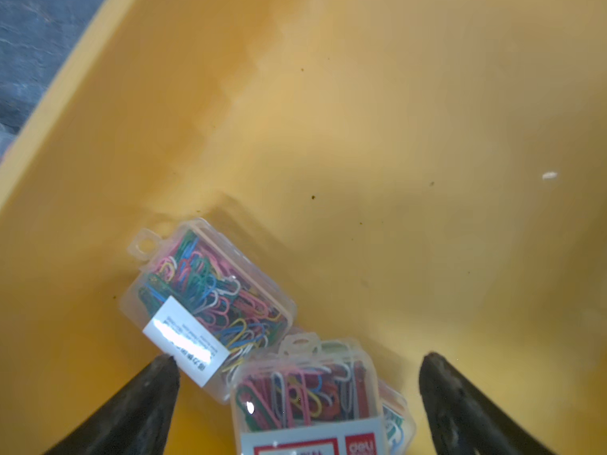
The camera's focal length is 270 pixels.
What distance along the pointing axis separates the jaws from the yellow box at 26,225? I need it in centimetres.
1.2 cm
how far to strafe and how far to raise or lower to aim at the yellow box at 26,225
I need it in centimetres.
left: 8.8 cm / up: 4.7 cm
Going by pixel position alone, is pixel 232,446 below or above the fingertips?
below
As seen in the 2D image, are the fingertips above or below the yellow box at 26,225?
below
